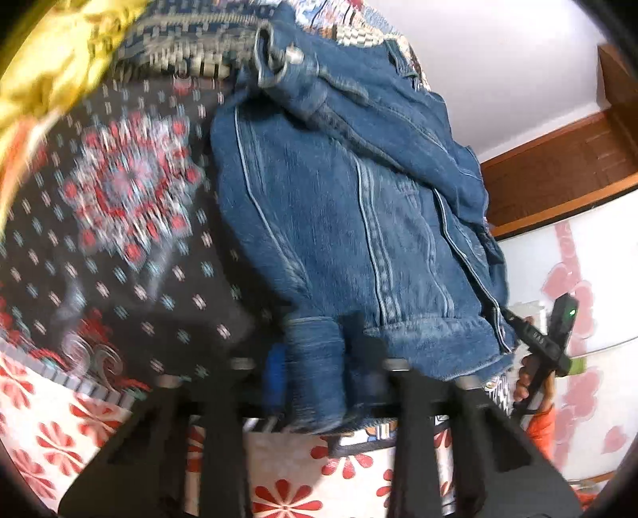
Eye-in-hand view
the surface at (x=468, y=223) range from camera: 13.0 inches
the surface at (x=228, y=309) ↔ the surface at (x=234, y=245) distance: 1.6 inches
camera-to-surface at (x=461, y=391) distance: 2.5 inches
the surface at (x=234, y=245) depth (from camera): 5.8 inches
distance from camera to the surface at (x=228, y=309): 5.3 inches
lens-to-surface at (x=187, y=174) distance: 5.4 inches
